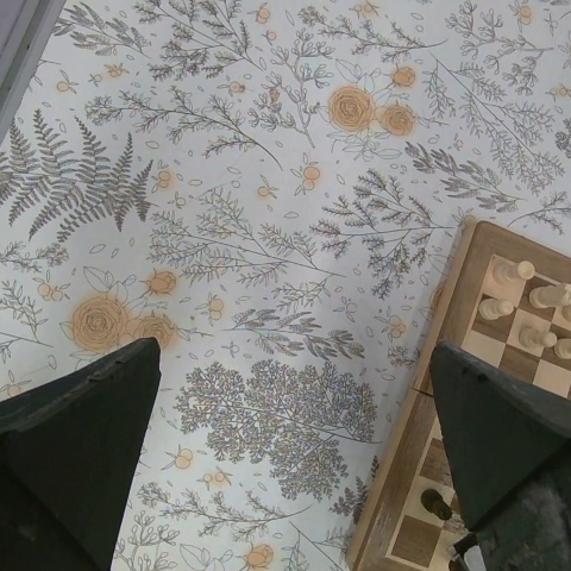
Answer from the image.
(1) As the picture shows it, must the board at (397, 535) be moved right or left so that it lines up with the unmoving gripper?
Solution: Left.
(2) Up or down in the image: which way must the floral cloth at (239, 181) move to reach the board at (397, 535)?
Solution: Down.
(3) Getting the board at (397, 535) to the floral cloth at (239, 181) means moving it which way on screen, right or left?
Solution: Left.
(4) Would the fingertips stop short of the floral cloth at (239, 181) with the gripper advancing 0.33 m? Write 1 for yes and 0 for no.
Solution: 0
